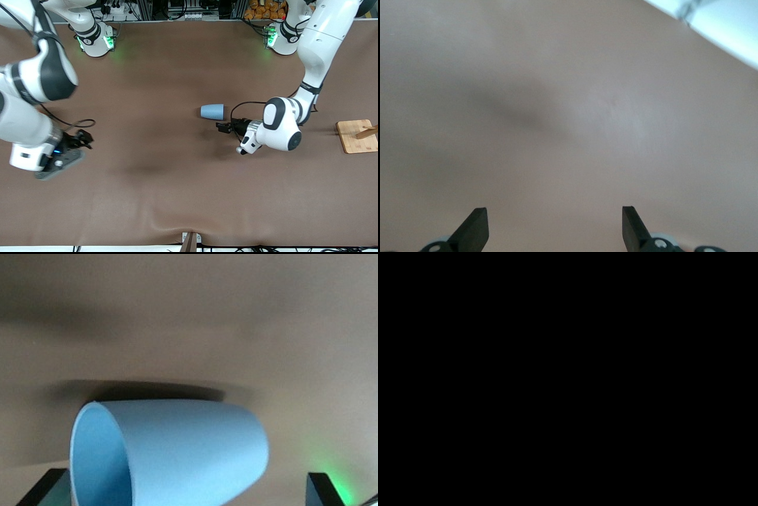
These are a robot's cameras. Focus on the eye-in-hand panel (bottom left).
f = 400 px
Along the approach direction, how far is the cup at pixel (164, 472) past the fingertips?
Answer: 2 centimeters
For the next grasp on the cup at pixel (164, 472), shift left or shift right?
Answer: left
